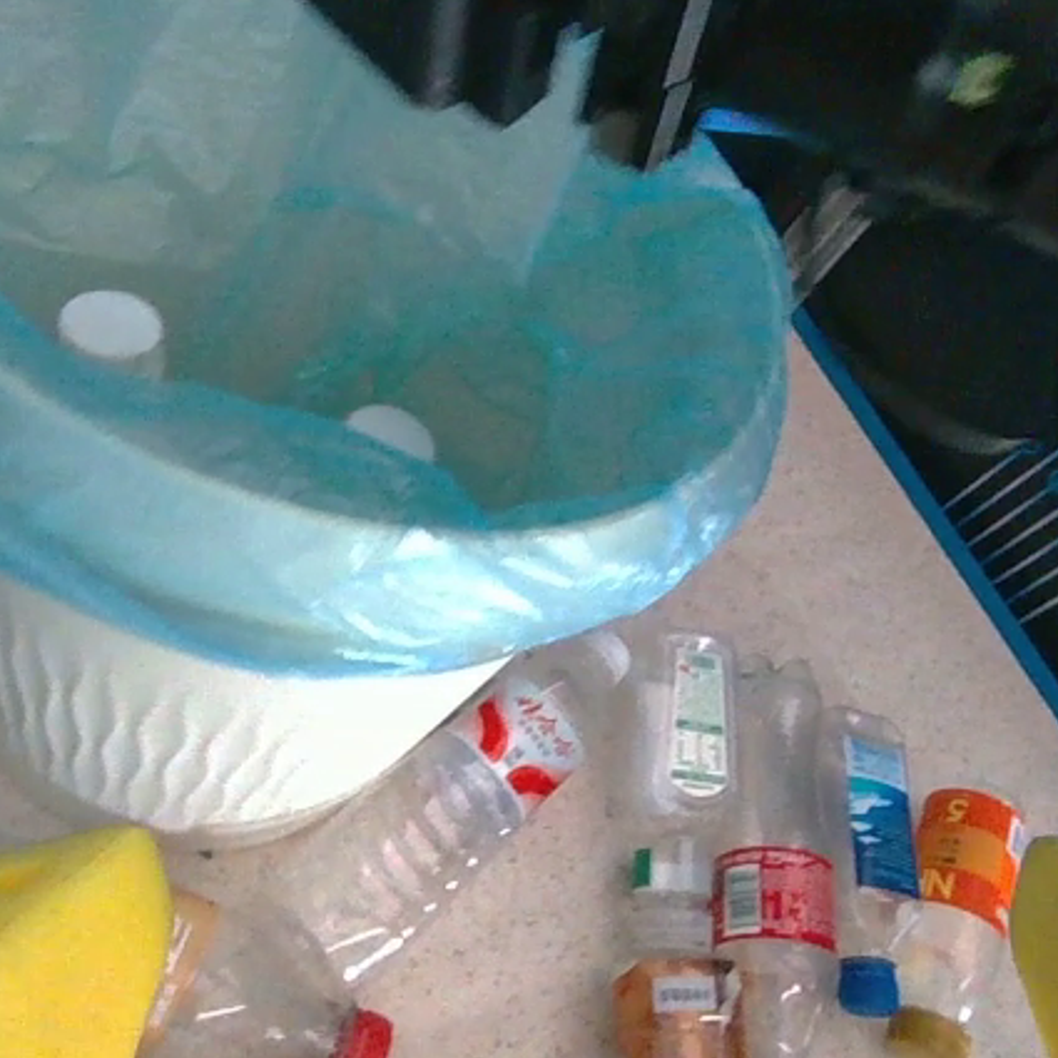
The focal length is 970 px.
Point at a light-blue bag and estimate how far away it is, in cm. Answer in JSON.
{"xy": [133, 118], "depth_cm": 31.1}
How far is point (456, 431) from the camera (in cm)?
38.2
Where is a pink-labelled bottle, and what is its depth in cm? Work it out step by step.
Pixel: (775, 865)
Edges: (716, 896), (836, 892)
Span in the image = √((836 - 716)² + (896 - 892)²) = 120 px
True span ≈ 6.0 cm
Distance = focal length × true span / span in the image = 970 × 6.0 / 120 = 48.5 cm
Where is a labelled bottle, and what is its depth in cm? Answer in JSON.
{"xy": [974, 830], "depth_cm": 54.9}
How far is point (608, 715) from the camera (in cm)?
54.6
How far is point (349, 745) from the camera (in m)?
0.322
